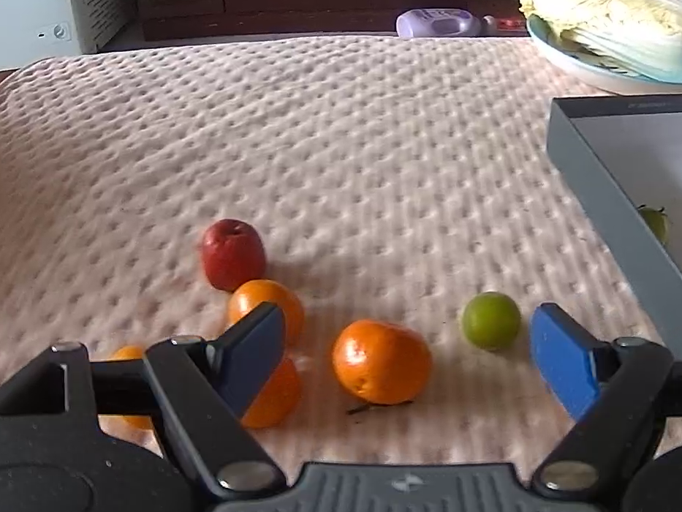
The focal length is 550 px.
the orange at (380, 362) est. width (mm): 40
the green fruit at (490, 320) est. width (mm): 26
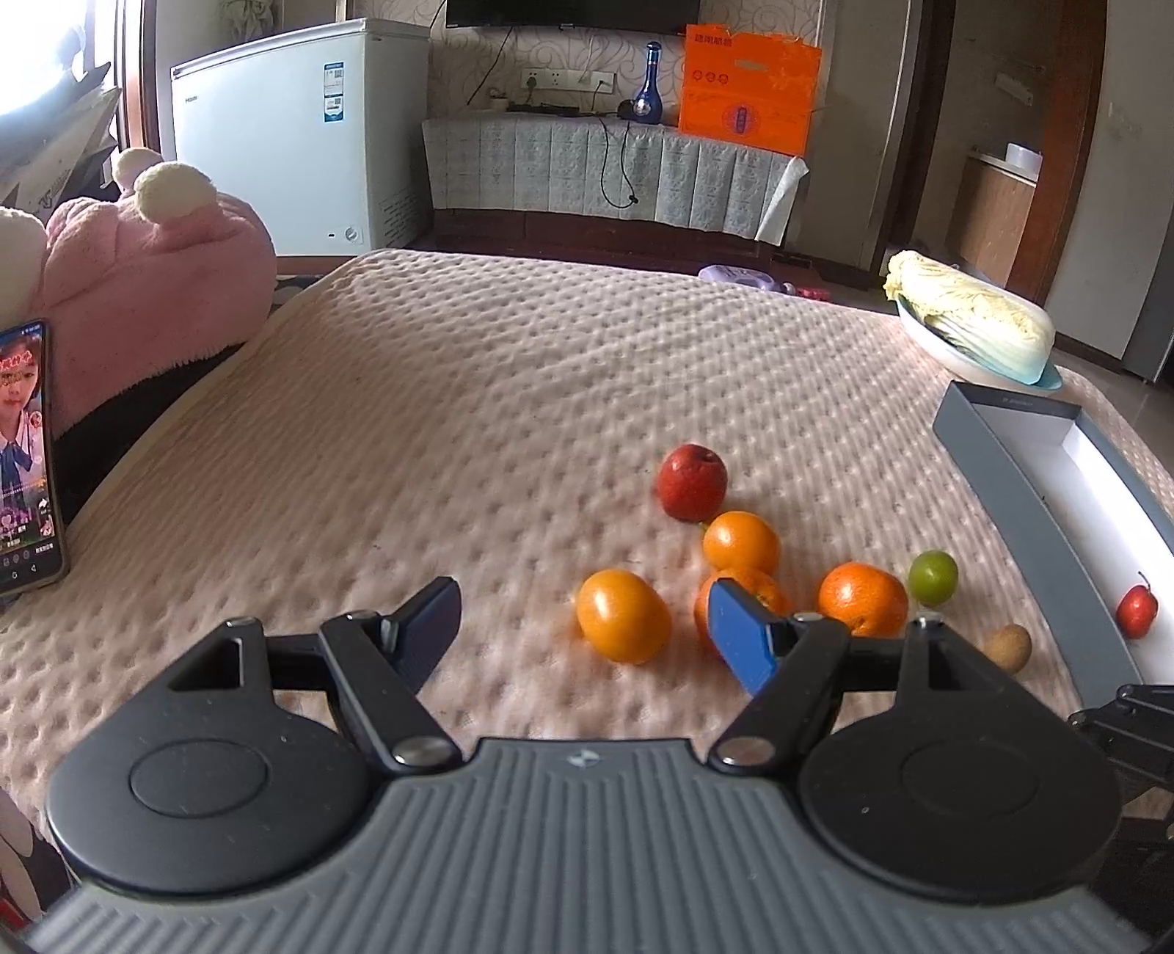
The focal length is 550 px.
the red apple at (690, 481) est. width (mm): 33
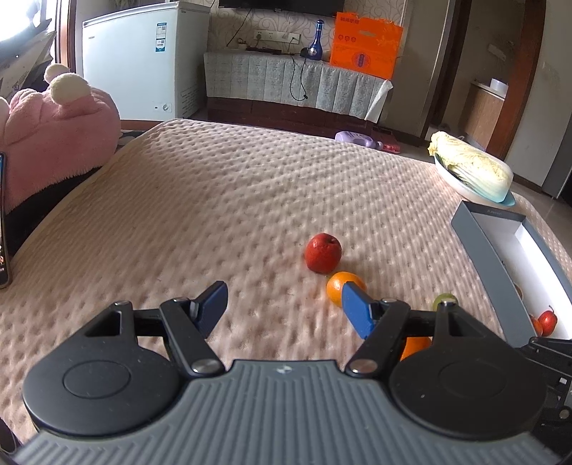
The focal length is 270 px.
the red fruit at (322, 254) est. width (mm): 33
